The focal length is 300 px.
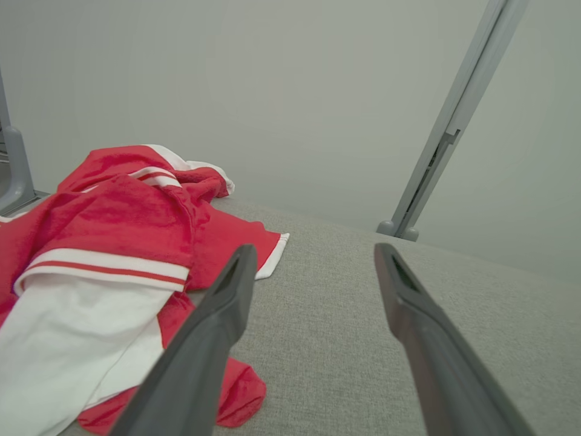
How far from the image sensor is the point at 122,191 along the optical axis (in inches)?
8.48

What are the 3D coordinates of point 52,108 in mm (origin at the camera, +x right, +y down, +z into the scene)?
(-568, -262, 759)

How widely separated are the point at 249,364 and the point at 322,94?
23.99 inches

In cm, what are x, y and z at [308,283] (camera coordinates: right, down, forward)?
(1.9, 6.6, 29.5)

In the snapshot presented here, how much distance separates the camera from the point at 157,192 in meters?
0.226

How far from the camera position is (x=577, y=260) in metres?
0.767

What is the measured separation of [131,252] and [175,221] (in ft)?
0.123

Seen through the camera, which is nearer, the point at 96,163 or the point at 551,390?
the point at 551,390

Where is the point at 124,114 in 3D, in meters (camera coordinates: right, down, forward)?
(-0.390, -0.243, 0.744)

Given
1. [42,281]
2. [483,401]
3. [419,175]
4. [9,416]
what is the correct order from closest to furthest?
[483,401] → [9,416] → [42,281] → [419,175]

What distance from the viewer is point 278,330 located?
0.237 metres

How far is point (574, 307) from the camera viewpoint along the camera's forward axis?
1.182 ft

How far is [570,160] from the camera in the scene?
0.646m

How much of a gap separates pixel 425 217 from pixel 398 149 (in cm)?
20.8

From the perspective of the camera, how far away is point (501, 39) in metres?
0.564

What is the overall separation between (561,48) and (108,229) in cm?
84.2

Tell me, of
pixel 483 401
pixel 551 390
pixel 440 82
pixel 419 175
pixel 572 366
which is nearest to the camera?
pixel 483 401

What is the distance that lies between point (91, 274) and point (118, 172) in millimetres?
178

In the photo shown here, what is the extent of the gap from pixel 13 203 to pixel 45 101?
30.7 centimetres

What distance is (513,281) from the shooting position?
395mm

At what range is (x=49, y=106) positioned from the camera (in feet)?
2.485

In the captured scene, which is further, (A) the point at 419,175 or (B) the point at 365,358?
(A) the point at 419,175

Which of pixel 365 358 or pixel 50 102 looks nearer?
pixel 365 358
